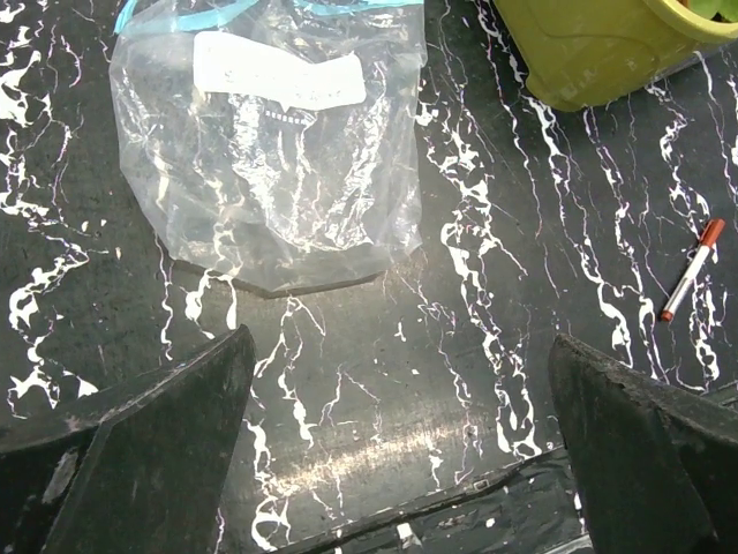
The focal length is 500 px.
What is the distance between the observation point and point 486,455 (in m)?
0.411

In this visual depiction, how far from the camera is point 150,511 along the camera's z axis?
0.092 meters

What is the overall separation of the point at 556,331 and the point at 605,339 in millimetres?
56

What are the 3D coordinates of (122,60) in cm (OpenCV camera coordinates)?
(-15.9, -14.0, 33.3)

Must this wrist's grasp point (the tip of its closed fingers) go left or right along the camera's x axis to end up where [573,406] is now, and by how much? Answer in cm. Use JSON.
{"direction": "right", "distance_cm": 4.2}

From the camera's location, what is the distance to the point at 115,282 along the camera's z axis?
36.3 cm

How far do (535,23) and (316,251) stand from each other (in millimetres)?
284

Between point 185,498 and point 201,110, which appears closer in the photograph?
point 185,498

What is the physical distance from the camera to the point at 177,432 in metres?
0.102

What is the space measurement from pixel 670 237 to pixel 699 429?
512mm

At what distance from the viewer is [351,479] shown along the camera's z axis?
380 millimetres

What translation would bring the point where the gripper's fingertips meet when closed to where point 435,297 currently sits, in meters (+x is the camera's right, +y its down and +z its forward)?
(0.048, -0.003, 0.274)

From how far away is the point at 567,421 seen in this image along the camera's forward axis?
5.03 inches

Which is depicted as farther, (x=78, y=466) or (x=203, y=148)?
(x=203, y=148)

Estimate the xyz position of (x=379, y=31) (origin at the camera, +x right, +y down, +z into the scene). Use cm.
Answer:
(0.9, -19.9, 40.4)

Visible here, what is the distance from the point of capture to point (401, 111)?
39.0cm

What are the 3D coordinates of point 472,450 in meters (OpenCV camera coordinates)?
(0.086, 0.145, 0.408)

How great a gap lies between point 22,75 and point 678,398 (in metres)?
0.446

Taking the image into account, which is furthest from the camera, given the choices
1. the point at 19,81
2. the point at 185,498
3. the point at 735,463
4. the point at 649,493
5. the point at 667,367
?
the point at 667,367

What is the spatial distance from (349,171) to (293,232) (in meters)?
0.063

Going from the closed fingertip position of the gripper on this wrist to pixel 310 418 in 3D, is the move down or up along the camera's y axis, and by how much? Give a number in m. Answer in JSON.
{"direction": "down", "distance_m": 0.087}

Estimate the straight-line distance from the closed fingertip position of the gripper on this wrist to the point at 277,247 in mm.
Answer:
224

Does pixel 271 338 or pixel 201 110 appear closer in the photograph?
pixel 201 110

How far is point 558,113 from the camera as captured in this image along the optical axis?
0.491 meters

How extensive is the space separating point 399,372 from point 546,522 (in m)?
0.185

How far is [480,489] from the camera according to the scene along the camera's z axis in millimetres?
405

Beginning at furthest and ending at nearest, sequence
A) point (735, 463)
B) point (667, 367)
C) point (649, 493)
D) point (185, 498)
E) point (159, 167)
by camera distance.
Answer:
point (667, 367) → point (159, 167) → point (185, 498) → point (649, 493) → point (735, 463)
